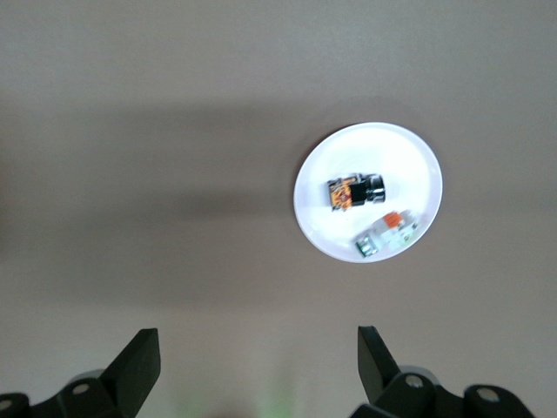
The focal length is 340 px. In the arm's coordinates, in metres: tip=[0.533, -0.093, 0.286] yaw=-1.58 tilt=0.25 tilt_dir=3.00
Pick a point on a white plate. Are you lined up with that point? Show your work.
White plate: at (387, 150)
Where the gripper would land: (277, 177)
Gap right in the image ≈ 0.137 m
Gap up in the image ≈ 0.036 m
Image right, in the arm's axes = (cos(yaw), sin(yaw)) = (cos(-1.58), sin(-1.58)) = (-0.009, -1.000)
Image up, in the arm's axes = (-sin(yaw), cos(yaw)) = (1.000, -0.009)
Move = gap right × image right + gap up × image up = 0.137 × (-0.009, -1.000) + 0.036 × (1.000, -0.009) = (0.035, -0.137) m
Target = tip + move = (0.533, -0.093) + (0.035, -0.137) = (0.568, -0.230) m
Length of the move = √(0.035² + (-0.137)²) = 0.141 m
Lined up (within 0.02 m)? 0.141 ≥ 0.02, so no
